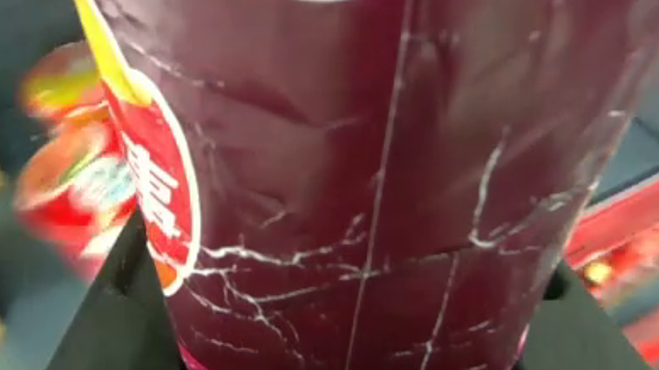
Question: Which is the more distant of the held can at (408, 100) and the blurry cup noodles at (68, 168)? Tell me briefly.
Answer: That's the blurry cup noodles.

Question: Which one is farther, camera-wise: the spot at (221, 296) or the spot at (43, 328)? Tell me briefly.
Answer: I'd go with the spot at (43, 328).

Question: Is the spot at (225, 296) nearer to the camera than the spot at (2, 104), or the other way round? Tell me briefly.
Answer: The spot at (225, 296) is closest.

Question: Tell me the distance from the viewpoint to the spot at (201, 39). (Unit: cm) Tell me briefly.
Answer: About 4.0 cm.

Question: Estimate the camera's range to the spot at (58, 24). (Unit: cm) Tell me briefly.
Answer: Its depth is about 43.1 cm.

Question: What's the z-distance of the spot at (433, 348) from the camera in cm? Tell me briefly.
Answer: Depth: 6.5 cm.

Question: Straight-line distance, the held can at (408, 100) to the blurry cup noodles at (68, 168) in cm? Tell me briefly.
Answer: Somewhere around 32.5 cm.

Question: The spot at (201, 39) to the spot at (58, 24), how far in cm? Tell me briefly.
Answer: Just about 46.0 cm.

